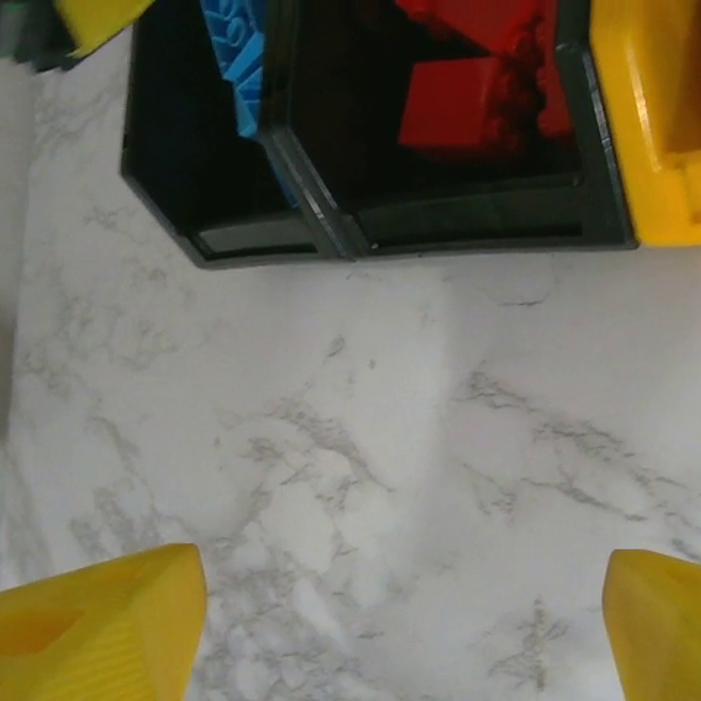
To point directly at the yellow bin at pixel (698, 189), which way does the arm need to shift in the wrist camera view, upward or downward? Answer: up
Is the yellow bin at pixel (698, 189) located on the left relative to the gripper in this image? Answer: No.
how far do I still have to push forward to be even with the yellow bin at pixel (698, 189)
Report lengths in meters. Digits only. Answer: 0.089
